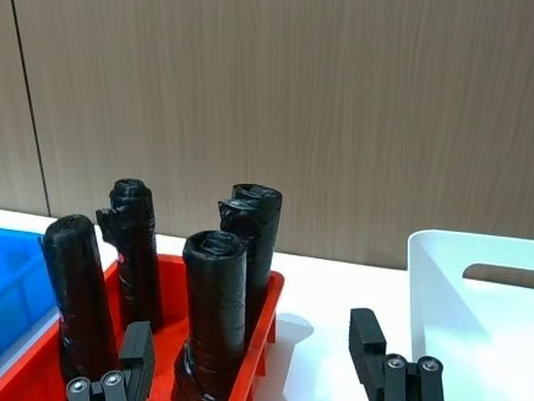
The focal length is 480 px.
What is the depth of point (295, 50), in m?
0.559
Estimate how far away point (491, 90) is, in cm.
51.0
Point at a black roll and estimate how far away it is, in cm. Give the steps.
Location: (208, 361)
Edge pixels: (190, 328), (244, 332)
Span in pixels = sqrt((244 - 190)**2 + (332 - 328)**2) = 54 px
Physical span ~ 4.0 cm
Distance = focal length * physical span / span in pixels = 480 * 4.0 / 54 = 35.6 cm
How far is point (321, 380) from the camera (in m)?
0.442
